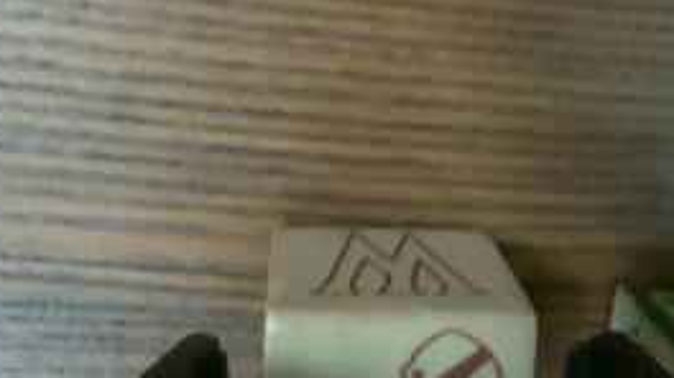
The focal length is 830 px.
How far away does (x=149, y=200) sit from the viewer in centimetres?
11.9

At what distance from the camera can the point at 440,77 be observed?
116 mm

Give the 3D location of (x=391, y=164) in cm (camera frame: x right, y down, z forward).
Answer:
(0.8, -0.4, 11.9)

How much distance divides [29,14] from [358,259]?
0.054m

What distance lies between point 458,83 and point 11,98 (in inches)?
2.39

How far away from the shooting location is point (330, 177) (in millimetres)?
119

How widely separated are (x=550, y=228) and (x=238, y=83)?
0.050 m

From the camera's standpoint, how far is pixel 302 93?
0.380 feet

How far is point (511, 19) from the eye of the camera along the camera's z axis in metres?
0.114

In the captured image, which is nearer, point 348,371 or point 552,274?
point 348,371

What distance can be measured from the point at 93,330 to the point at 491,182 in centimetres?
6.0

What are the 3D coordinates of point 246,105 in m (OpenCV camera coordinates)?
(-0.012, -0.012, 0.116)

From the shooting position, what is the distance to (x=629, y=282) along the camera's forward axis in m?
0.125

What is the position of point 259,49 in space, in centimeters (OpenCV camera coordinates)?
(-1.1, -1.9, 11.4)

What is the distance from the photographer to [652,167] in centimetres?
12.1

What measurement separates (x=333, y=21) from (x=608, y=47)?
40 mm

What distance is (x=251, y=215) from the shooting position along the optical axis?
120mm

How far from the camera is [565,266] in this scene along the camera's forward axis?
12.4 cm

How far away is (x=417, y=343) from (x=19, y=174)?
61 mm

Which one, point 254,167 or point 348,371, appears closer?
point 348,371
